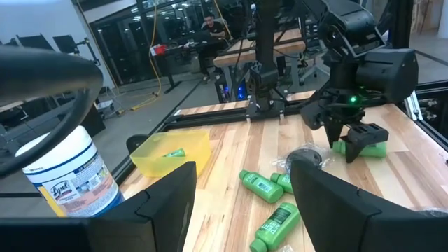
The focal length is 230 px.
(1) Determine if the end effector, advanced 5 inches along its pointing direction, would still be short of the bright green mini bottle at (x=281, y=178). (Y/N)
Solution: Y
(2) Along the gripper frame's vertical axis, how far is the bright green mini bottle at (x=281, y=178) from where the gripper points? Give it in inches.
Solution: 7.3 inches down
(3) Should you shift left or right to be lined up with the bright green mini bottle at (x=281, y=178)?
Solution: right
